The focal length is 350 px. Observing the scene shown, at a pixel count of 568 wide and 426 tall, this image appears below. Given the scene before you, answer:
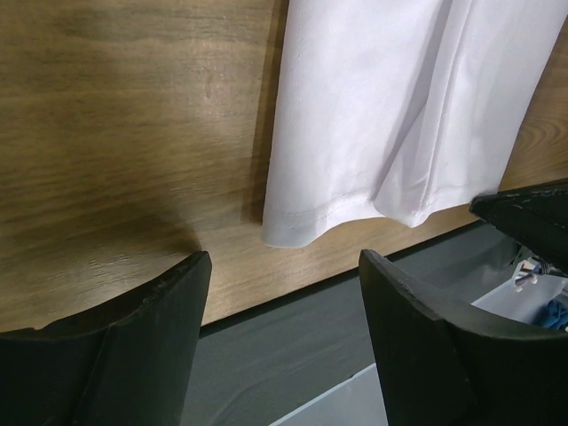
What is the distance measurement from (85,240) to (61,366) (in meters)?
0.08

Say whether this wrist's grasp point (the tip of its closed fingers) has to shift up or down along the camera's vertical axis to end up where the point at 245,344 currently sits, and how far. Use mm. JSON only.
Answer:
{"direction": "down", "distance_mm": 60}

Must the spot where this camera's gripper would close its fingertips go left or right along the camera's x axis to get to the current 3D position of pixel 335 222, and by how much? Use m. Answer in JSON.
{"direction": "right", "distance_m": 0.029}

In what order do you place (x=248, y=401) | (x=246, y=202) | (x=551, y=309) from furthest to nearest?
(x=551, y=309), (x=248, y=401), (x=246, y=202)

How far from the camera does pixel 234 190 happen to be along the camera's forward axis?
149 millimetres

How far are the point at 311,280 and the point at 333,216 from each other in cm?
4.9

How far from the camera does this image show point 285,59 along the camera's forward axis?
131mm

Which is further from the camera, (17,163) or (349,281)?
(349,281)

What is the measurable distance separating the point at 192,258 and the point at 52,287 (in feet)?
0.17

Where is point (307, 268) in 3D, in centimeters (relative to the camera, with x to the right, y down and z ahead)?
(1.3, 3.4, 20.3)

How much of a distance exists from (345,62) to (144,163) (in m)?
0.09

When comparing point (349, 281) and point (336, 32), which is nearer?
point (336, 32)

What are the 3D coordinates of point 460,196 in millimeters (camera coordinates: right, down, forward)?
(127, -10, 249)

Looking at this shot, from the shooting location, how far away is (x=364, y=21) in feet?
0.46

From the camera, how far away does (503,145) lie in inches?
9.66

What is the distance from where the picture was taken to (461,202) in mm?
255

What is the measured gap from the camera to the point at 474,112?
211 mm

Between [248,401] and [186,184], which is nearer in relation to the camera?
[186,184]

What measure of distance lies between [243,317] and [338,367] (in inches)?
5.13

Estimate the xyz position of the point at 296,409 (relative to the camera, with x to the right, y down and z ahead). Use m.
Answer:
(0.010, 0.160, 0.273)

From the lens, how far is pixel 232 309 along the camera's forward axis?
18.2cm

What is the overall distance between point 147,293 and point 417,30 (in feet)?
0.52

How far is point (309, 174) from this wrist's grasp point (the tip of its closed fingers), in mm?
38

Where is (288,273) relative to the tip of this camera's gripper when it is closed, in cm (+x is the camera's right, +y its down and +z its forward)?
(0.4, 1.8, 4.6)

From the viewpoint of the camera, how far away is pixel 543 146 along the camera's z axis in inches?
12.45

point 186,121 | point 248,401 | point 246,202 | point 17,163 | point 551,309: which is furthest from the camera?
point 551,309

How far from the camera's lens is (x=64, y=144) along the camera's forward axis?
10.6 centimetres
